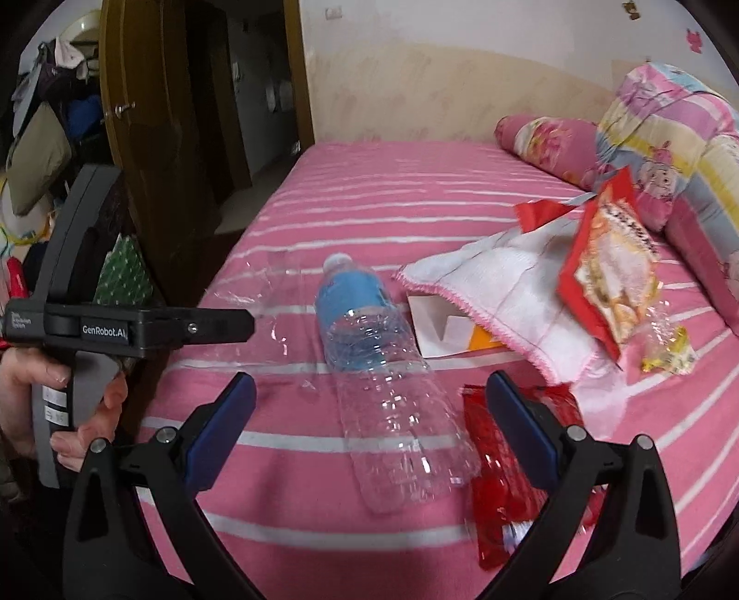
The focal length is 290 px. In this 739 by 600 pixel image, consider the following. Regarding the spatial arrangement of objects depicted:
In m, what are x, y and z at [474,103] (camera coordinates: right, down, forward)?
(0.565, -1.067, 1.232)

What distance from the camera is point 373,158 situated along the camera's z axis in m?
0.791

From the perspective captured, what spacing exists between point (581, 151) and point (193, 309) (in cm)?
87.8

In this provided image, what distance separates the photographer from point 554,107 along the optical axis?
3.885ft

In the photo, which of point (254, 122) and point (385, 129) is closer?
point (385, 129)

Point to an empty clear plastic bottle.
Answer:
(384, 369)

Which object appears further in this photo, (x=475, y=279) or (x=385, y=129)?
(x=385, y=129)

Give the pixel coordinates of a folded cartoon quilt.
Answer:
(669, 148)

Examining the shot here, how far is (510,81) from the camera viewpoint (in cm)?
112.6

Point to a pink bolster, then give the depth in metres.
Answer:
(545, 143), 0.666 metres

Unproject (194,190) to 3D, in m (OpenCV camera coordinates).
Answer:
(-1.076, -0.645, 1.402)

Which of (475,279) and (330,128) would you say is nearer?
(475,279)

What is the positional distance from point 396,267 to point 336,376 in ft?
0.504

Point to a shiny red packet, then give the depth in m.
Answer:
(503,484), 0.114 m

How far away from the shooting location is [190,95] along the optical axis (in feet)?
3.856

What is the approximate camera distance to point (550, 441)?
6.7 centimetres

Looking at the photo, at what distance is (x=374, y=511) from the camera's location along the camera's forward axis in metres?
0.128

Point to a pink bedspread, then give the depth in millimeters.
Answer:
[369,199], 496 millimeters

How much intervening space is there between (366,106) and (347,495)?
1.586 metres

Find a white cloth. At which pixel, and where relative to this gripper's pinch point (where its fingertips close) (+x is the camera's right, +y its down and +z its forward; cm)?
[503,295], offset (9.5, -3.7, 6.3)

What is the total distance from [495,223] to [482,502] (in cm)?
38.9

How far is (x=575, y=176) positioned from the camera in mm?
576

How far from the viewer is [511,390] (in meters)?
0.094
